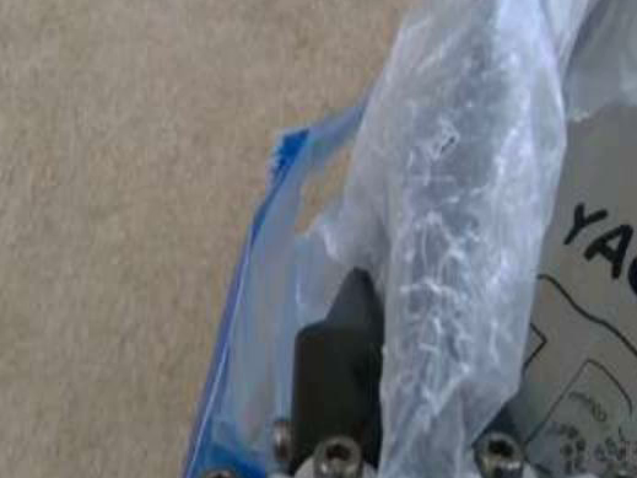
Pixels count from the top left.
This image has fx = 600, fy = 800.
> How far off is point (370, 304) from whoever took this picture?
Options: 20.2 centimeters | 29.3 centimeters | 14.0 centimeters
14.0 centimeters
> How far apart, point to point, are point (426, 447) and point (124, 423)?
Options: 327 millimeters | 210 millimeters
327 millimeters
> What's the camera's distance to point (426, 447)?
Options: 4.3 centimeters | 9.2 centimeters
9.2 centimeters
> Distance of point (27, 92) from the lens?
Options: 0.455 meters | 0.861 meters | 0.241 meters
0.455 meters
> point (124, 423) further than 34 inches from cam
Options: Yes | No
No
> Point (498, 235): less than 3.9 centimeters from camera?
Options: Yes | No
No
